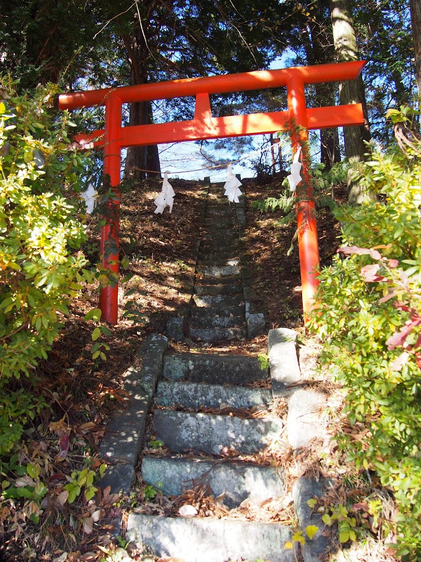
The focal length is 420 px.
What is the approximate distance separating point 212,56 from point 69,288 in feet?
26.0

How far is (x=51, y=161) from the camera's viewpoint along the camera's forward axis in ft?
9.61

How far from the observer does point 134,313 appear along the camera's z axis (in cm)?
496

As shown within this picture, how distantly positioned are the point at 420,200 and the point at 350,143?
4.20 meters

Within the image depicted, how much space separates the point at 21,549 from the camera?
100 inches

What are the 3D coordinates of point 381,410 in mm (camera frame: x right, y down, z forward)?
(934, 705, 2322)

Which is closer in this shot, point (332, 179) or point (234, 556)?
point (234, 556)

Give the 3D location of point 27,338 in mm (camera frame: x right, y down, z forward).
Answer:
(-1115, 352, 2580)

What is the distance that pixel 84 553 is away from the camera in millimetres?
2576

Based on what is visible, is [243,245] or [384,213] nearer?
[384,213]

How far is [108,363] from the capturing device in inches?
154

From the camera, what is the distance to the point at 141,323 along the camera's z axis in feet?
15.7

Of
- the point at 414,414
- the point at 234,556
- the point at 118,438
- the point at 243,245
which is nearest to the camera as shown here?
the point at 414,414

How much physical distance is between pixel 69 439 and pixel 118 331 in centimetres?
156

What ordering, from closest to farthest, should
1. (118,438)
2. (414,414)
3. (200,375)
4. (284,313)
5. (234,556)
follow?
(414,414) → (234,556) → (118,438) → (200,375) → (284,313)

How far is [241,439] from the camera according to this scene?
3424 mm

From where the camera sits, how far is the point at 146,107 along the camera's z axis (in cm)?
1011

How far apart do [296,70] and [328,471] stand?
14.1 feet

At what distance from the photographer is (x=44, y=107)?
10.5 ft

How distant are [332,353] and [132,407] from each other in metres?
1.74

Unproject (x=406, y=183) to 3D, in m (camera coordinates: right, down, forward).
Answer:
(1.07, -0.53, 2.32)

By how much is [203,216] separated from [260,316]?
4233mm

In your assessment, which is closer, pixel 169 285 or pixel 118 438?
pixel 118 438
